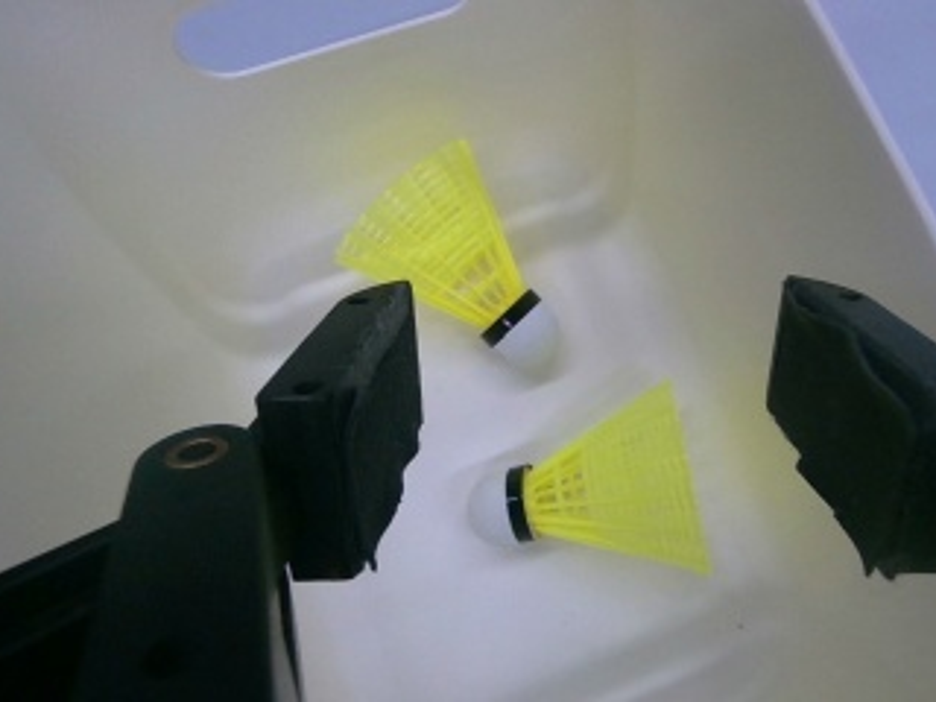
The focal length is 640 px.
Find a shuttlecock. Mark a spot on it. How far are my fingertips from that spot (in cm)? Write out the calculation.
Where the fingertips would meet: at (580, 324), depth ~ 10.8 cm
Shuttlecock: at (606, 495), depth ~ 20.9 cm
Forward = object depth - fingertip depth = 20.9 - 10.8 = 10.1 cm
Right of the fingertips ~ 1.3 cm
Down from the fingertips ~ 5.2 cm
Total distance = sqrt(forward**2 + right**2 + down**2) = sqrt(10.1**2 + 1.3**2 + 5.2**2) = 11.4 cm
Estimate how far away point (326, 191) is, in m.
0.242
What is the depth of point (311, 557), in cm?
7.1
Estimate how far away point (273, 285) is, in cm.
25.4
